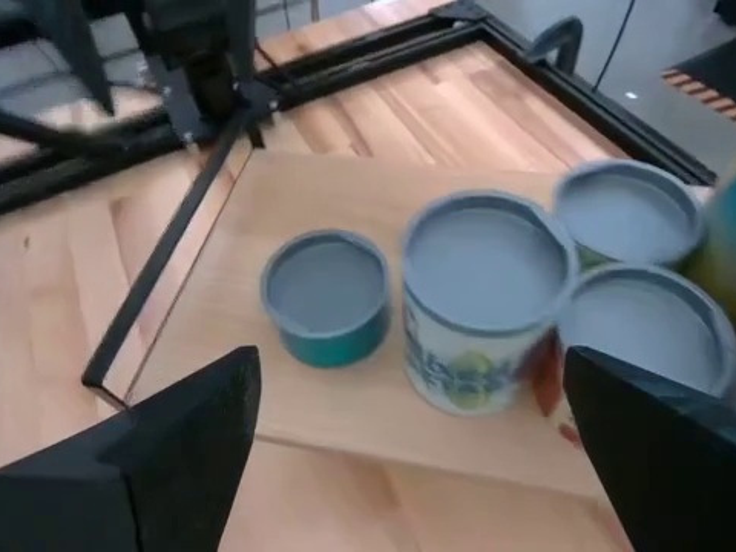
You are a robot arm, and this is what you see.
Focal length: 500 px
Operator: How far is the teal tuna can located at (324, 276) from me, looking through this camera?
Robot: 25.8 cm
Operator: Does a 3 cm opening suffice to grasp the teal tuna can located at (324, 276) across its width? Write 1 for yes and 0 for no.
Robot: 0
